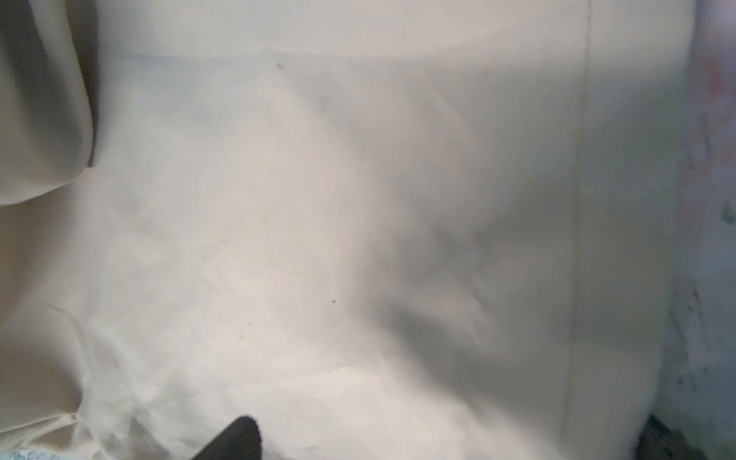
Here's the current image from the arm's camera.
Input: Give the depth of the spot at [266, 437] relative to the camera.
1) 6.0 inches
2) 53.1 inches
3) 25.7 inches
4) 12.4 inches
Output: 1
Input: Which of the spot at [40, 353] and the spot at [246, 408] is the camera farther from?
1) the spot at [40, 353]
2) the spot at [246, 408]
Output: 1
Input: Estimate how far the spot at [318, 392] lies from the spot at [515, 48] in the physical scene.
1) 8.3 inches
2) 14.8 inches
3) 4.7 inches
4) 2.6 inches
Output: 3
Input: Estimate the distance from the camera to the spot at [559, 223].
1) 3.5 inches
2) 5.6 inches
Output: 1
Input: The spot at [318, 392] or the spot at [244, 395], farther from camera?
1) the spot at [318, 392]
2) the spot at [244, 395]
Output: 2
Input: What is the depth value of the spot at [515, 48]?
1) 1.9 inches
2) 0.6 inches
3) 3.4 inches
4) 1.0 inches
Output: 3
Input: For the log: distance between the spot at [40, 353] and the spot at [244, 395]?
1) 0.7 inches
2) 1.4 inches
3) 5.8 inches
4) 2.9 inches
Output: 3
Input: Calculate the distance from the spot at [559, 223] to the spot at [266, 437].
1) 5.2 inches
2) 9.8 inches
Output: 1
